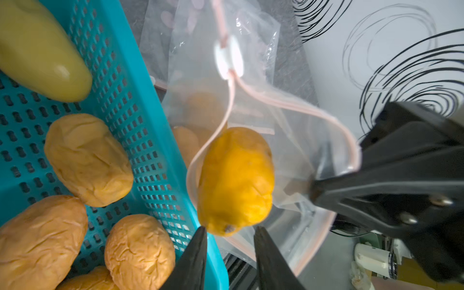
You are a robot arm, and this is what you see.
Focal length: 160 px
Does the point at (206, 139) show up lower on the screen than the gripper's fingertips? No.
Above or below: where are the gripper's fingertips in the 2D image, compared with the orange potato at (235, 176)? In the 2D image, the gripper's fingertips are below the orange potato at (235, 176).
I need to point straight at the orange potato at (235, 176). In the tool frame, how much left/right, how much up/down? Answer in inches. You'd move 0.1 inches right and 0.9 inches up.
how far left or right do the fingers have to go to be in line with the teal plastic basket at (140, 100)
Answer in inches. Should be 2.9 inches left.
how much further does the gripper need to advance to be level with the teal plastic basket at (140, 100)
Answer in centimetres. About 7.1 centimetres along the axis.
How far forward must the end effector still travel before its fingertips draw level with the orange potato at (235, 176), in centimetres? 2.5 centimetres along the approach axis.
